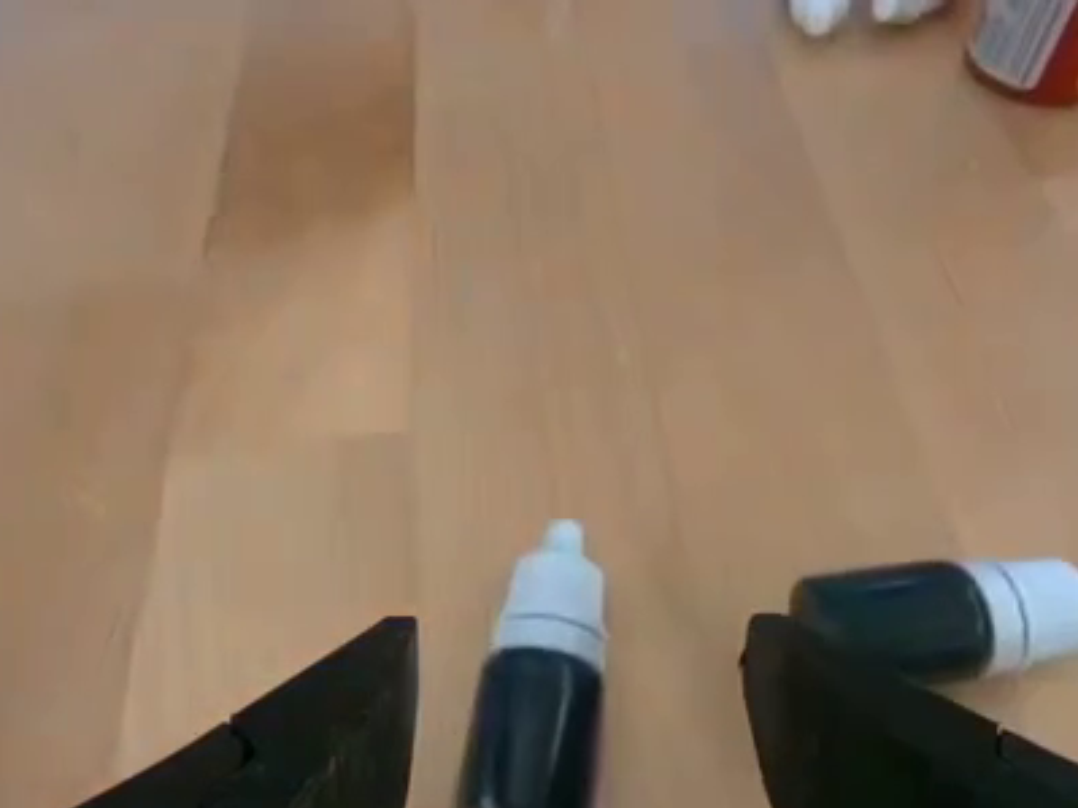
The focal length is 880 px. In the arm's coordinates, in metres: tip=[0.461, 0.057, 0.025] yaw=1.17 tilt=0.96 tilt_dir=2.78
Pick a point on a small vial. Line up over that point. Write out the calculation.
Small vial: pixel (528, 785)
Spot straight below the gripper: (587, 691)
Gap right in the picture ≈ -0.008 m
Gap up in the picture ≈ -0.012 m
Picture right, in the arm's axes = (cos(yaw), sin(yaw)) = (cos(1.17), sin(1.17)) = (0.390, 0.921)
Picture up, in the arm's axes = (-sin(yaw), cos(yaw)) = (-0.921, 0.390)
Move = gap right × picture right + gap up × picture up = -0.008 × (0.390, 0.921) + (-0.012) × (-0.921, 0.390) = (0.008, -0.012) m
Goal = tip + move = (0.461, 0.057) + (0.008, -0.012) = (0.469, 0.045) m
Length of the move = √(0.008² + (-0.012)²) = 0.014 m
Lined up before the move (within 0.02 m)? 0.014 < 0.02, so yes
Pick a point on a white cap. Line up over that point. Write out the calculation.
White cap: pixel (549, 617)
Spot straight below the gripper: (587, 691)
Gap right in the picture ≈ -0.005 m
Gap up in the picture ≈ 0.011 m
Picture right, in the arm's axes = (cos(yaw), sin(yaw)) = (cos(1.17), sin(1.17)) = (0.390, 0.921)
Picture up, in the arm's axes = (-sin(yaw), cos(yaw)) = (-0.921, 0.390)
Move = gap right × picture right + gap up × picture up = -0.005 × (0.390, 0.921) + 0.011 × (-0.921, 0.390) = (-0.012, 0.000) m
Goal = tip + move = (0.461, 0.057) + (-0.012, 0.000) = (0.449, 0.057) m
Length of the move = √((-0.012)² + 0.000²) = 0.012 m
Lined up before the move (within 0.02 m)? 0.012 < 0.02, so yes
